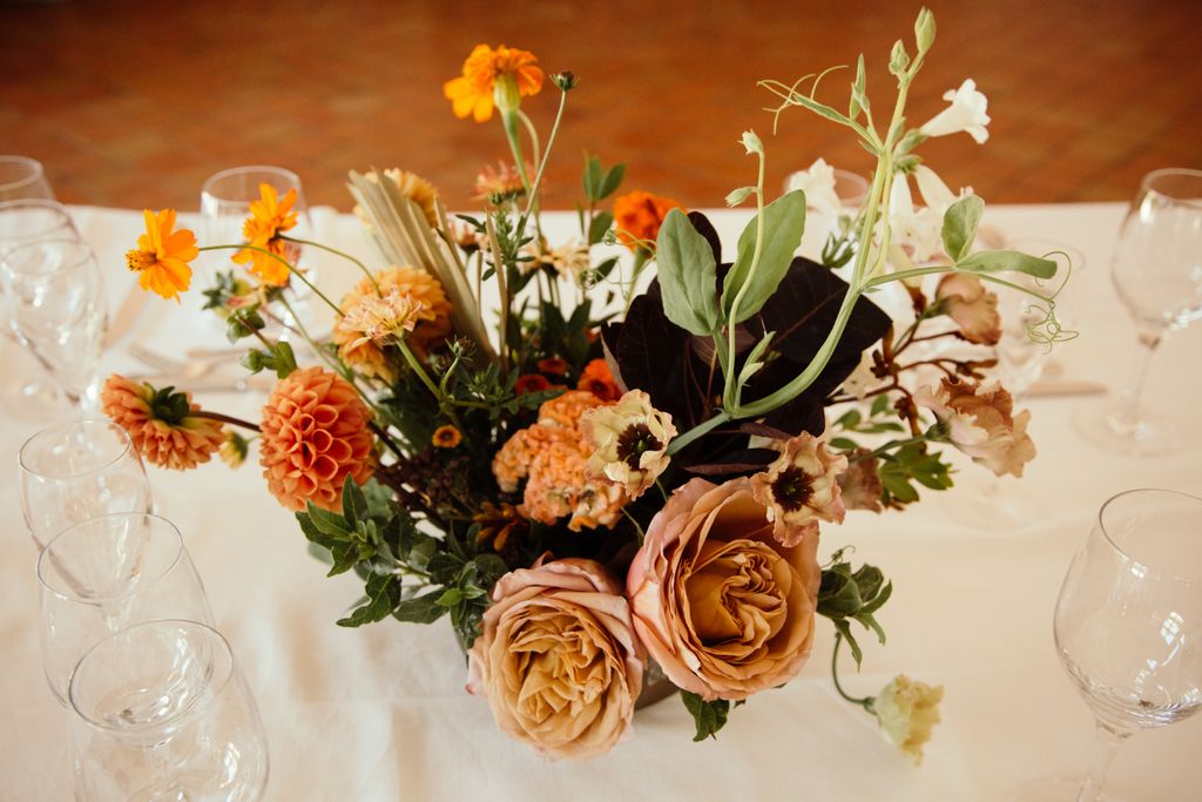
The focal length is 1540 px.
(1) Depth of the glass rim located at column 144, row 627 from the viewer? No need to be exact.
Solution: Close to 70 centimeters.
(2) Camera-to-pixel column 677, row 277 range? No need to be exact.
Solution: 63 centimeters or so.
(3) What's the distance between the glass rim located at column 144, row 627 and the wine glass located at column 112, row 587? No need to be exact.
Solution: Best guess: 5 centimeters.
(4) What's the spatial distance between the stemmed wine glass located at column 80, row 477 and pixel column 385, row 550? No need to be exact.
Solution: My estimate is 16 centimeters.
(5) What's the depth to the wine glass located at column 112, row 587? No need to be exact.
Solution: I'd estimate 73 centimeters.
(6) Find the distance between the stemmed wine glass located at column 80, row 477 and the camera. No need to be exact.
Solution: The depth is 75 centimeters.
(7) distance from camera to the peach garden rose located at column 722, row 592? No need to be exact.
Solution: The camera is 67 centimeters from the peach garden rose located at column 722, row 592.
